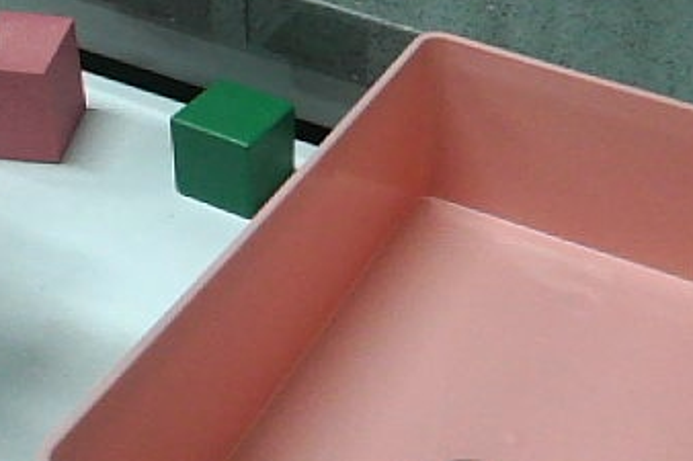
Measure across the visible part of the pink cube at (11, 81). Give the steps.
Physical size ≈ 8.1 cm
Edges: (11, 13), (11, 158)
Size in pixels = 158 - 13 = 145 px
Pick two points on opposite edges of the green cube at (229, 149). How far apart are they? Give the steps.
Physical size ≈ 6.8 cm
Edges: (210, 204), (251, 88)
Size in pixels = sqrt((251 - 210)^2 + (204 - 88)^2) = 123 px
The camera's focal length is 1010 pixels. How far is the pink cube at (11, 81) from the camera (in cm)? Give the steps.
Depth = focal length * physical size / size in pixels = 1010 * 8.1 / 145 = 56.4 cm
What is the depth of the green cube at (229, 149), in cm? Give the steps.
Depth = focal length * physical size / size in pixels = 1010 * 6.8 / 123 = 55.8 cm
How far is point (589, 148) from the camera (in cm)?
52.2
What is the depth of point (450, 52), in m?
0.518
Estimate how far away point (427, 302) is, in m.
0.511
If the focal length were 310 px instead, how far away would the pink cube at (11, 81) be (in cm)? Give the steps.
Depth = focal length * physical size / size in pixels = 310 * 8.1 / 145 = 17.3 cm
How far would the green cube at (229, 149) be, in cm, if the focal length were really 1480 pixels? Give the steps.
Depth = focal length * physical size / size in pixels = 1480 * 6.8 / 123 = 81.8 cm
